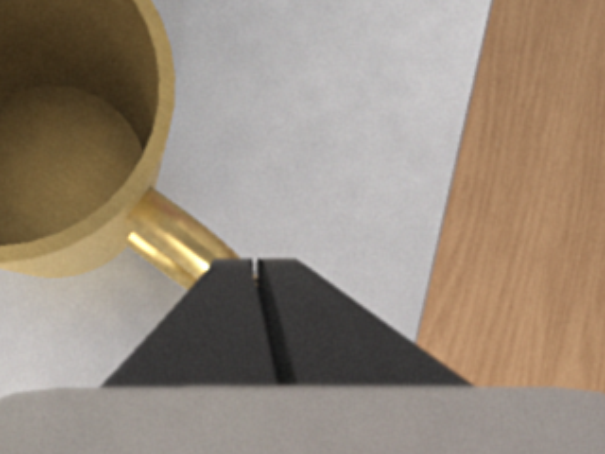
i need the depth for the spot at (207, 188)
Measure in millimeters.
Estimated at 234 mm.
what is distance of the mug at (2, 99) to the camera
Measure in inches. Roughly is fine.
The camera is 9 in from the mug at (2, 99).
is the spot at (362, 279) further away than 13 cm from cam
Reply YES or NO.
YES.
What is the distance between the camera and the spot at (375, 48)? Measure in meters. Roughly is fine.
Depth: 0.25 m.
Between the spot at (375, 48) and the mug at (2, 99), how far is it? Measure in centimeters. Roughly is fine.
Straight line: 13 cm.
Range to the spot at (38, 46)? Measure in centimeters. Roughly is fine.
The spot at (38, 46) sits about 19 cm away.
